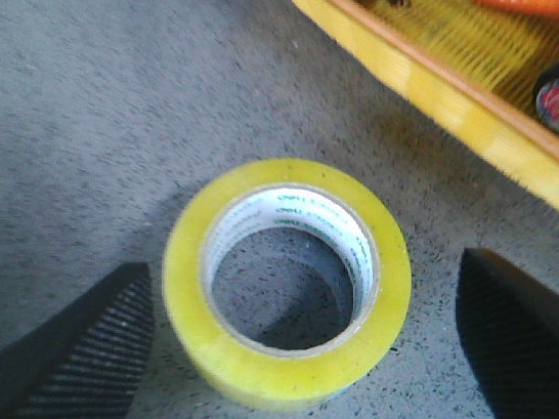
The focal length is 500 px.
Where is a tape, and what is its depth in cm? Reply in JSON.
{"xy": [313, 198], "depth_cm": 24.7}
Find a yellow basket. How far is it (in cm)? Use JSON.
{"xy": [464, 59], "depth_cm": 35.6}
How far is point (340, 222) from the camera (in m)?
0.251
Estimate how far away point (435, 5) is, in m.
0.377
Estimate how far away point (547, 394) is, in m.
0.080
